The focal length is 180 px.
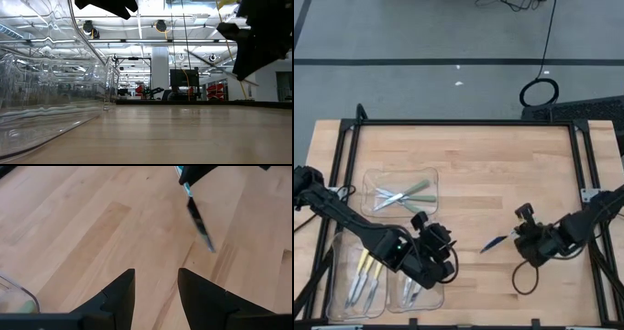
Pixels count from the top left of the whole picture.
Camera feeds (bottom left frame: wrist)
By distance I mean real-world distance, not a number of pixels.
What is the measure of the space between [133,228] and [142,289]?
121 mm

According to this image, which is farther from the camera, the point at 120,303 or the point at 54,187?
the point at 54,187

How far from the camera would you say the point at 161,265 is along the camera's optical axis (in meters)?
0.30

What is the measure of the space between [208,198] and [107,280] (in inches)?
10.41

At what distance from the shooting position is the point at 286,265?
0.29 metres

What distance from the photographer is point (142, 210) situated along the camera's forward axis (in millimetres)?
360

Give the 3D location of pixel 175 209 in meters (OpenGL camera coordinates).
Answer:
(0.060, 0.078, -0.359)

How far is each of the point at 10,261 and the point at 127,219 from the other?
0.23 metres

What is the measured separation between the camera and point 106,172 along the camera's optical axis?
1.391 ft

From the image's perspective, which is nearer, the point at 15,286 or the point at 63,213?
the point at 15,286

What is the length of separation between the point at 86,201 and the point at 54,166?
16.8cm

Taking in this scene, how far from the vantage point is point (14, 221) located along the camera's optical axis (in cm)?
35.8

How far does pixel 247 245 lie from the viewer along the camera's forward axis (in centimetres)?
31.4

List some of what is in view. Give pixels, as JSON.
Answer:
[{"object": "held knife", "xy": [195, 212]}]

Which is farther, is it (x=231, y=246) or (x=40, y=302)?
(x=231, y=246)

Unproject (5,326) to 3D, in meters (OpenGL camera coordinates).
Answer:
(-0.029, -0.016, -0.034)

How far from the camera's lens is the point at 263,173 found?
406 millimetres

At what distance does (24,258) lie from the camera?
31.3cm
